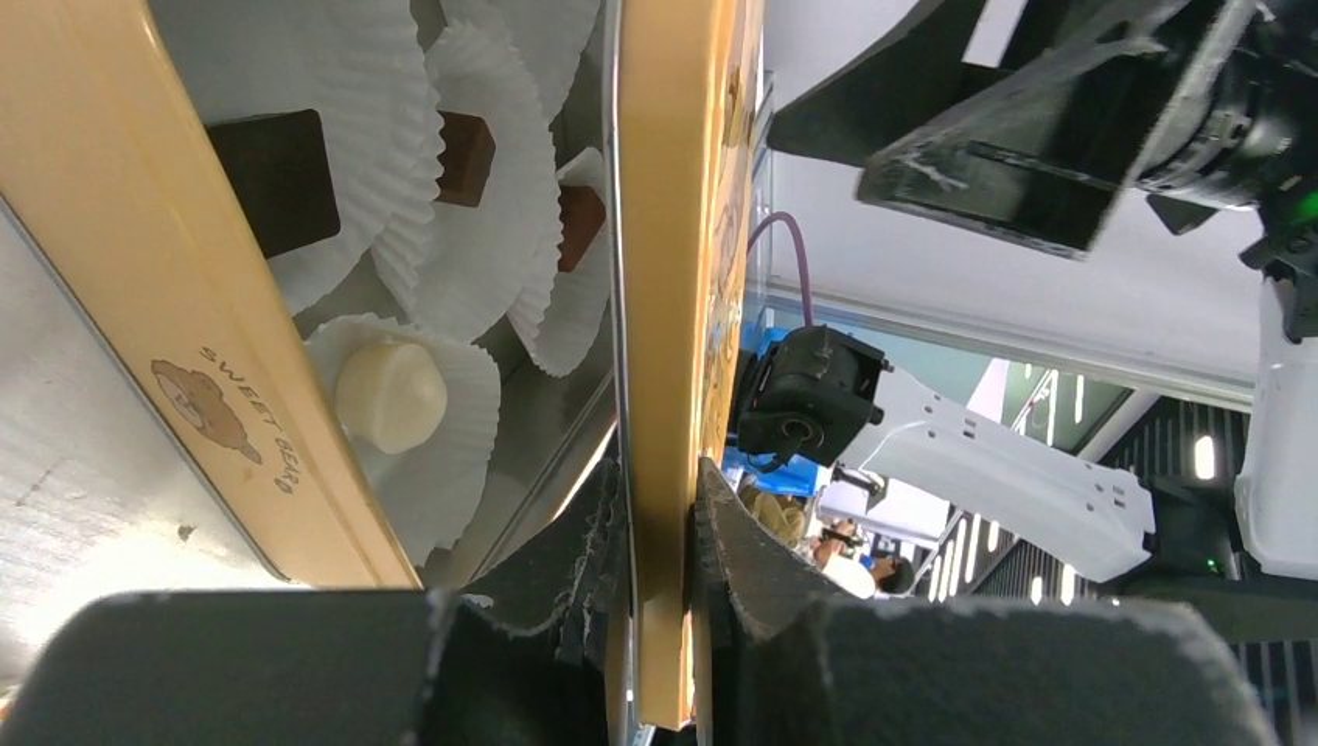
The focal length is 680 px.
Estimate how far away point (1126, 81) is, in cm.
19.5
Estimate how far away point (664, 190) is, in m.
0.079
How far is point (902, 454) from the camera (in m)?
0.431
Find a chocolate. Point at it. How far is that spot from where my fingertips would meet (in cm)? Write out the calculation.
Where the fingertips would meet: at (657, 444), depth: about 14.9 cm
Chocolate: at (268, 146), depth: about 13.7 cm
Ahead = object depth - fingertip depth = 13.7 - 14.9 = -1.2 cm
Right of the fingertips: about -7.9 cm
Down from the fingertips: about -6.1 cm
Total distance = sqrt(ahead^2 + right^2 + down^2) = sqrt((-1.2)^2 + (-7.9)^2 + (-6.1)^2) = 10.1 cm
